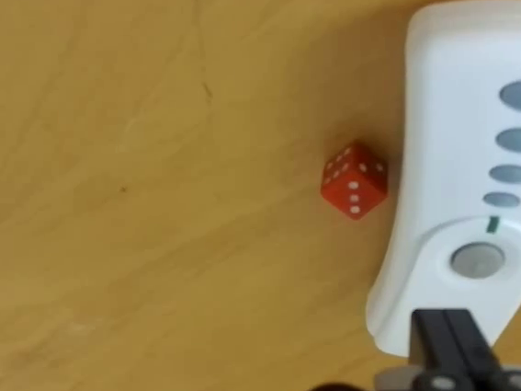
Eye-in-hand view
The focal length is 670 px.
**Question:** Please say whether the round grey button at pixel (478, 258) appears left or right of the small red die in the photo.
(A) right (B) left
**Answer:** A

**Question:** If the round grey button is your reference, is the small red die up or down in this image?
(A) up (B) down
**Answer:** A

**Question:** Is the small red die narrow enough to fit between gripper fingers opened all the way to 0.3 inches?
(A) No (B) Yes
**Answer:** A

